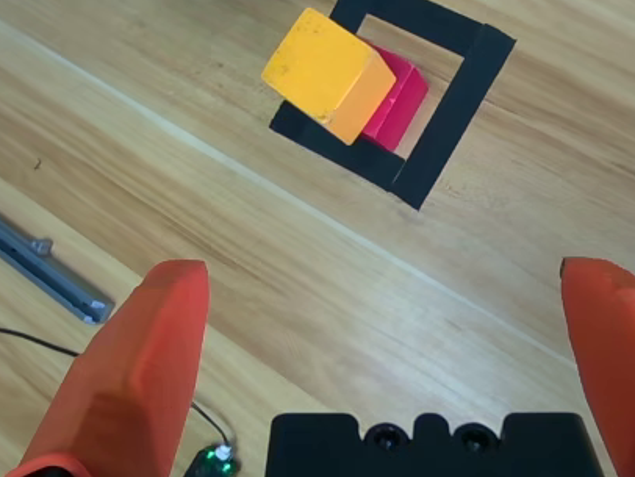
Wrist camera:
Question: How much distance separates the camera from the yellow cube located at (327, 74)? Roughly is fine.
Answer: Approx. 26 cm

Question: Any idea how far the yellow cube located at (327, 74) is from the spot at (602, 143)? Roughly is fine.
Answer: Approx. 14 cm

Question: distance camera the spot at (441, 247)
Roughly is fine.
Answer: Approx. 32 cm

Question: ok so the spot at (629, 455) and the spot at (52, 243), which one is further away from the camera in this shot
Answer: The spot at (52, 243)

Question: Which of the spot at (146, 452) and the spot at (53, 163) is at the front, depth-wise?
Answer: The spot at (146, 452)

